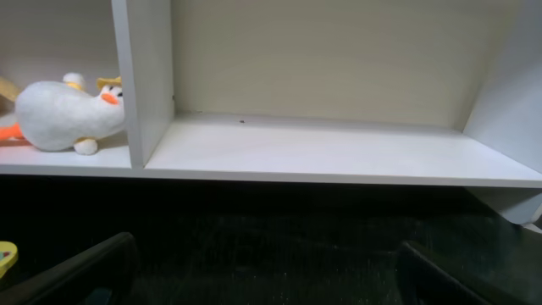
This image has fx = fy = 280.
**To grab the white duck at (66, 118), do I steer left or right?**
To grasp the white duck at (66, 118), the jaws have to slide left.

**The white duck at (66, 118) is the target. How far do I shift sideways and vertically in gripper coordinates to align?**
The alignment correction needed for the white duck at (66, 118) in gripper coordinates is 21.6 centimeters to the left and 2.8 centimeters down.

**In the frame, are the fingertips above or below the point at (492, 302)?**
The fingertips appear above the point at (492, 302) in the frame.

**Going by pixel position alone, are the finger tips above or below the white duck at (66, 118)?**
The finger tips appear below the white duck at (66, 118) in the image.

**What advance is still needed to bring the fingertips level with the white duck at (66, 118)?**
Along the tool axis, the white duck at (66, 118) sits beyond the tool tip by 19.4 centimeters.

